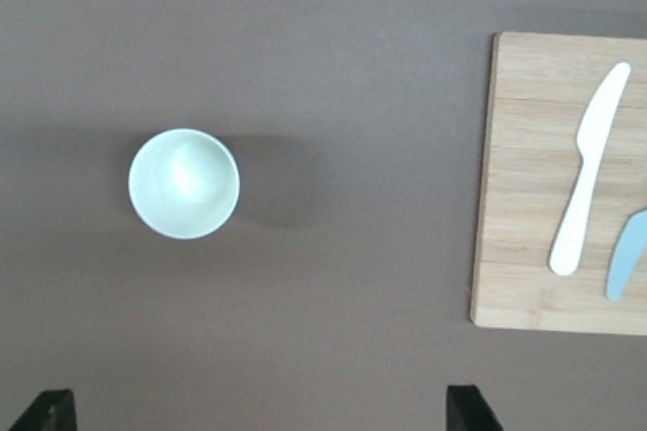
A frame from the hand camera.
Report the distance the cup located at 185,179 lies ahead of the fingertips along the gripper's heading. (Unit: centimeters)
31.9 cm

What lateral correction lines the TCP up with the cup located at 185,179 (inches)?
2.9 in left

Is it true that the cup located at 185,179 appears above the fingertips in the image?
yes

